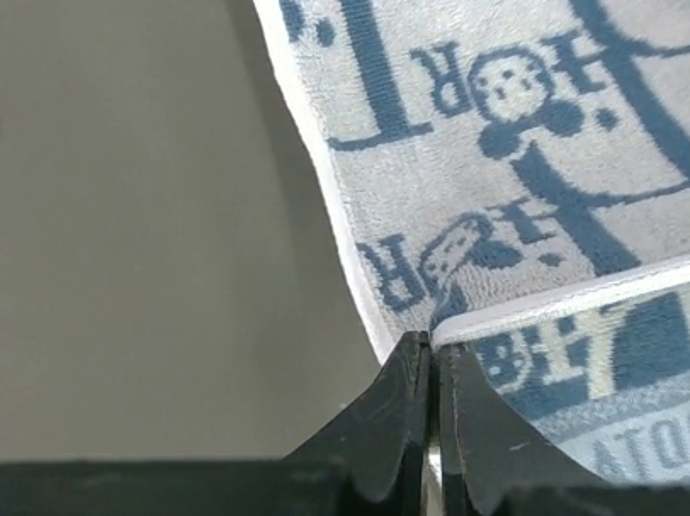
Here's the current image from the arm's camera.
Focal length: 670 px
the camera and pixel (x=675, y=381) less than 40 cm apart?
Yep

the camera and pixel (x=424, y=391) less than 6 cm apart?
Nope

the camera and pixel (x=546, y=445) less than 10 cm apart?
Yep

the camera and pixel (x=0, y=297) less than 10 cm apart?
Nope

the camera and pixel (x=9, y=240) less than 13 cm apart?
Nope

the camera and pixel (x=412, y=465) less than 10 cm apart?
Yep

